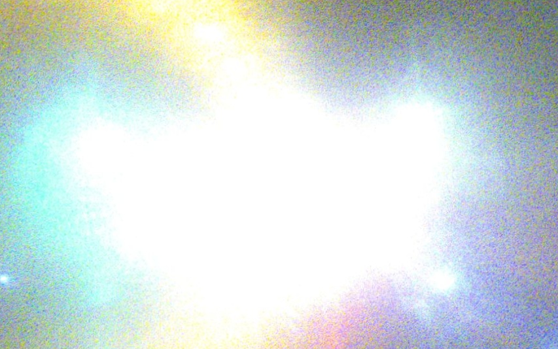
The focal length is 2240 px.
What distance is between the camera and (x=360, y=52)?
167ft

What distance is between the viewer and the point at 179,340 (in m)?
26.1

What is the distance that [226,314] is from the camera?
32.5 meters

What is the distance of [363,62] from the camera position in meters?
50.8

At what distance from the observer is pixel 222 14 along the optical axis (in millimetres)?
38868

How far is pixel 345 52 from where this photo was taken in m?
50.9
